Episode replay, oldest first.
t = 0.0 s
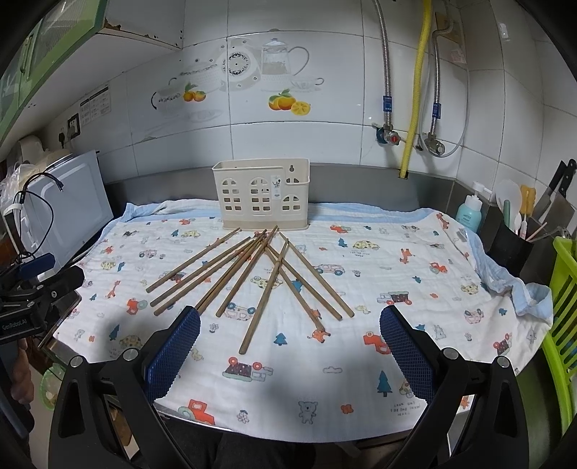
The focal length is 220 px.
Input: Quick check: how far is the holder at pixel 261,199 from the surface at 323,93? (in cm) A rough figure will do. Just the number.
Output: 30
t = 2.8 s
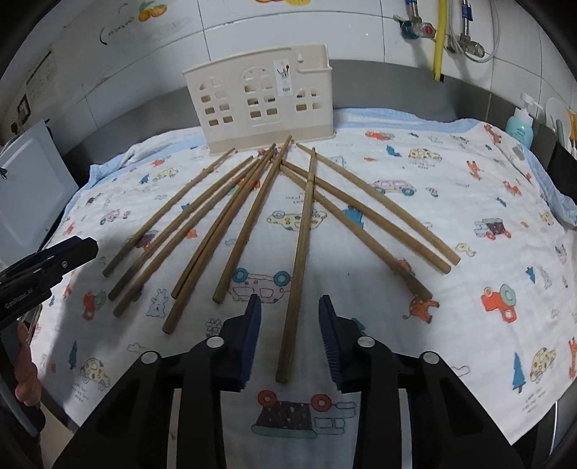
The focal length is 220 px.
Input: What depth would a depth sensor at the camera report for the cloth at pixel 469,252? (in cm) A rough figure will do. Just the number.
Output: 14
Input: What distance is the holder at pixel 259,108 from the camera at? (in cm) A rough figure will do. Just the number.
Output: 25
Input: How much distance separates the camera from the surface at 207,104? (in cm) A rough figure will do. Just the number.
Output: 24
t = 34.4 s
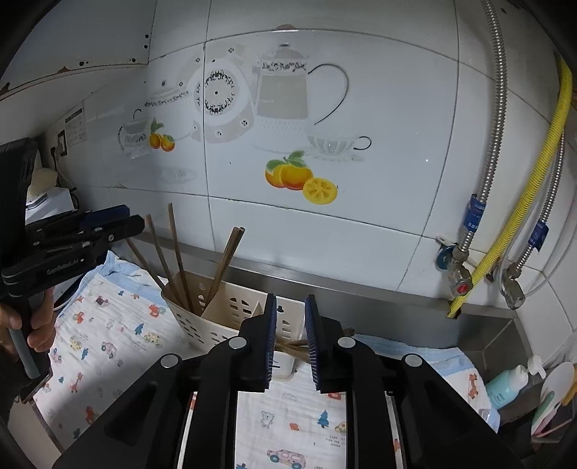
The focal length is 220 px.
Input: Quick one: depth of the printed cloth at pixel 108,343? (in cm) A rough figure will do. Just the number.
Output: 31
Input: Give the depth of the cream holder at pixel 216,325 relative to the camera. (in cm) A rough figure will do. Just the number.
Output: 24
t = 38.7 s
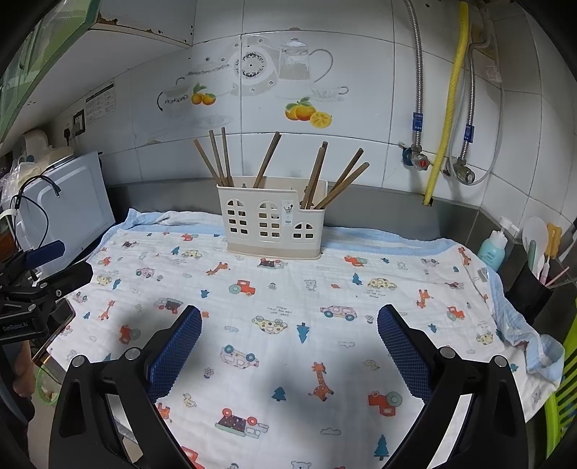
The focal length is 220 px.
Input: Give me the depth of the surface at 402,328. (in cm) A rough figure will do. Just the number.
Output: 8
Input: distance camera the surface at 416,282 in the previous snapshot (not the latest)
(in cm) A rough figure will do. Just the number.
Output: 32
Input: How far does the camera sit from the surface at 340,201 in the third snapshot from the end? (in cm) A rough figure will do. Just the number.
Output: 20
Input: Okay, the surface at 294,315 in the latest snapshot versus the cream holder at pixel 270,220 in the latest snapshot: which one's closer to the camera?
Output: surface at 294,315 in the latest snapshot
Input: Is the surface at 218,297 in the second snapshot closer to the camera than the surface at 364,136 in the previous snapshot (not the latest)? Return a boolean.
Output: true
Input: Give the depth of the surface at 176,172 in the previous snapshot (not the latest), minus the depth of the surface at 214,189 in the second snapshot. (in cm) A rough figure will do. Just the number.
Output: 9
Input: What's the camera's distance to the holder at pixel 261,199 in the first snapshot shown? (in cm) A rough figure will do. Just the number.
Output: 44
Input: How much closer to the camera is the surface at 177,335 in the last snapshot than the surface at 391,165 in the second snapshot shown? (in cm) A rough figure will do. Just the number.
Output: 15
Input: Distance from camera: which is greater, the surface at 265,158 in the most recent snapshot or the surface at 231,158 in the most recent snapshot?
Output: surface at 231,158 in the most recent snapshot
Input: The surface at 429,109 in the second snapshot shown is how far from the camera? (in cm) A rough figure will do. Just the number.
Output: 34
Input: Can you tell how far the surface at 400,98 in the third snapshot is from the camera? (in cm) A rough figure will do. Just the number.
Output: 19
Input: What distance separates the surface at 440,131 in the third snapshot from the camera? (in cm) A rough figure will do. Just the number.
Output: 19
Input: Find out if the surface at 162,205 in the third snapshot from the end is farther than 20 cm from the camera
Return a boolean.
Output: true
